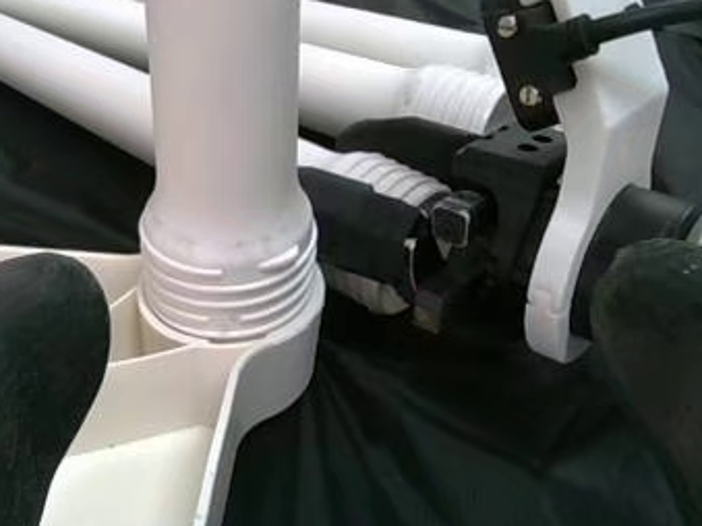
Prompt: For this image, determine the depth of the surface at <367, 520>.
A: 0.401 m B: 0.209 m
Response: B

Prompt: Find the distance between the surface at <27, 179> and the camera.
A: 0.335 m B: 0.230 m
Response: A

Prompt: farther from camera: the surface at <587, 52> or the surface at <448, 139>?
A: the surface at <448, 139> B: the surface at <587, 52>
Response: A

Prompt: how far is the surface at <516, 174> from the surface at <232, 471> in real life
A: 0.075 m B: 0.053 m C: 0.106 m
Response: C

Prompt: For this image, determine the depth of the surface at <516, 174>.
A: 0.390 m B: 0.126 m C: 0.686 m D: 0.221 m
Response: D

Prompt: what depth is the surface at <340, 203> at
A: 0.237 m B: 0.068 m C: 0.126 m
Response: A

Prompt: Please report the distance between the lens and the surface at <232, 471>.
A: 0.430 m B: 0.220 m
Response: B

